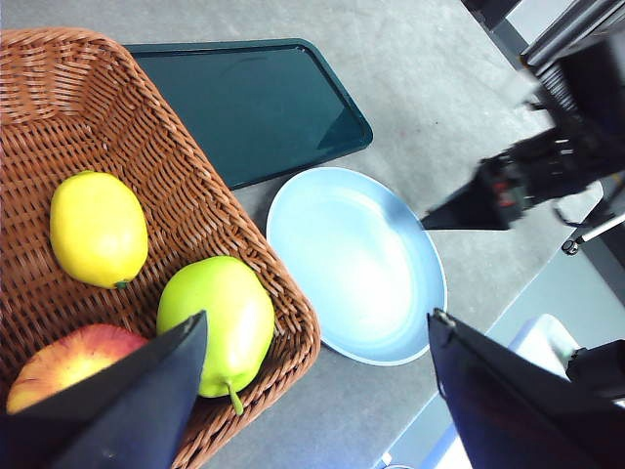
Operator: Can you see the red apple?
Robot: yep
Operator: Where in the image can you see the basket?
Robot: (146,166)
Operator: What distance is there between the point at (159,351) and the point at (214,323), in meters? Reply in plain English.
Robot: Approximately 0.170 metres.
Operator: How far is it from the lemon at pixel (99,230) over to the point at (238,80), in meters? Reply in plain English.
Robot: They're about 0.267 metres apart.
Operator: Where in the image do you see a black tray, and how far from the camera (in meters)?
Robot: (248,103), 0.463 metres
